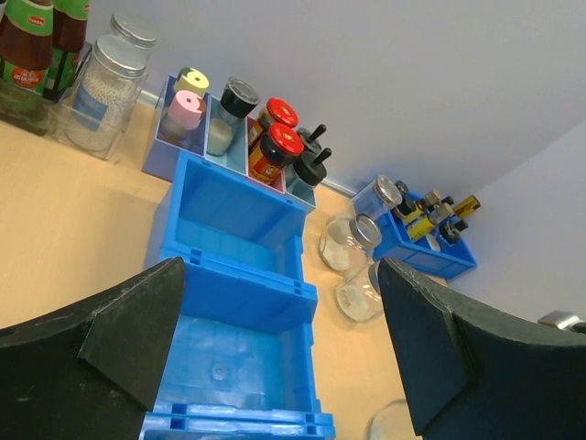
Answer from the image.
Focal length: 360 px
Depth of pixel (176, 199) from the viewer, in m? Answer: Pixel (176, 199) sits about 0.403 meters away.
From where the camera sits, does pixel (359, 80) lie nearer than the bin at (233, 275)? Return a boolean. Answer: false
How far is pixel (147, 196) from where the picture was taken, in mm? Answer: Maybe 515 millimeters.
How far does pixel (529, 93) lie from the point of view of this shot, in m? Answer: The camera is 0.757 meters from pixel (529, 93).
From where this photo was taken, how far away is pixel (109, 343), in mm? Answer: Pixel (109, 343) sits about 89 millimeters away.
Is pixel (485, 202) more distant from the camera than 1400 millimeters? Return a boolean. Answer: false
